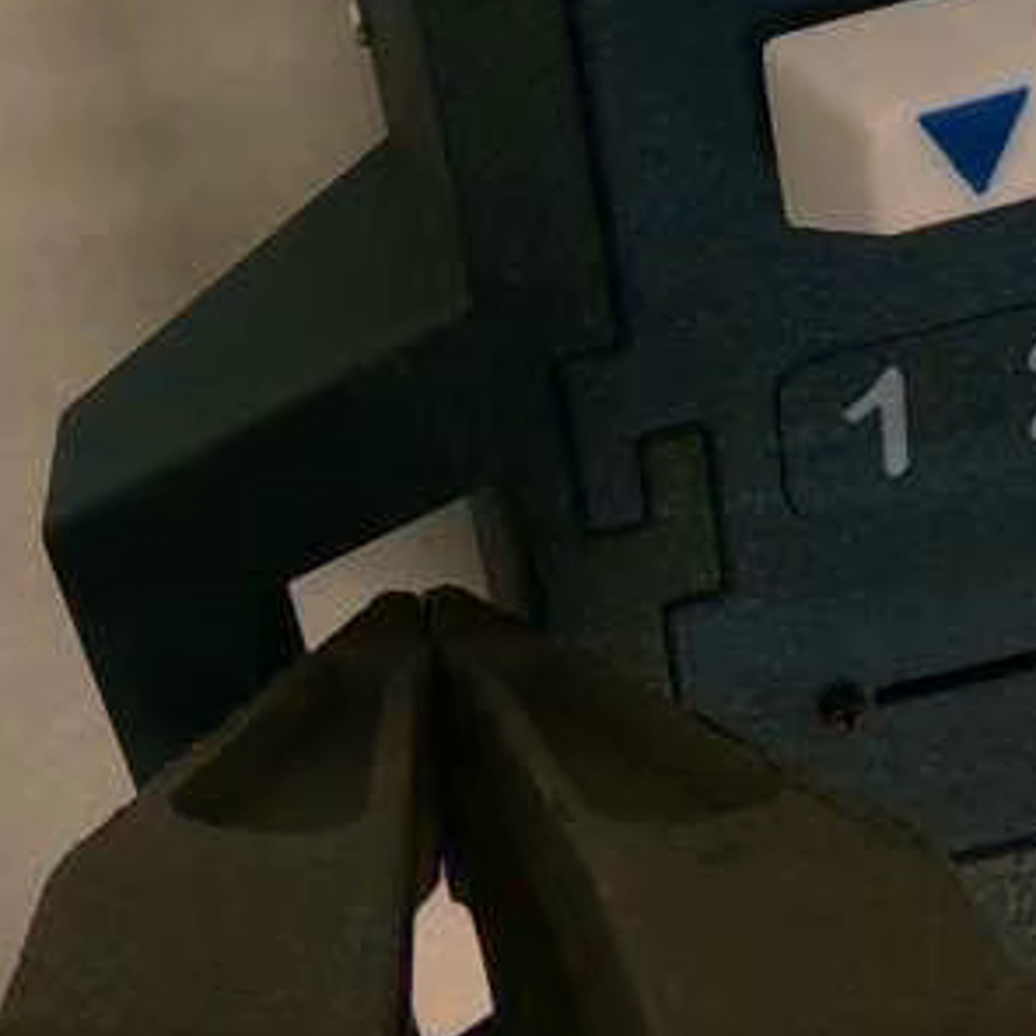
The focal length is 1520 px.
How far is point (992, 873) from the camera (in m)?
0.141
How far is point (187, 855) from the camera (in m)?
0.073
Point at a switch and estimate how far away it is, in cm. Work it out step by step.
Pixel: (925, 92)
Edge pixels: (897, 6), (953, 220)
Span in the image = sqrt((953 - 897)^2 + (220 - 6)^2) = 221 px
Actual span: about 1.4 cm
Distance = focal length * actual span / span in the image = 1520 * 1.4 / 221 = 9.6 cm
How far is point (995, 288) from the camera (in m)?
0.112
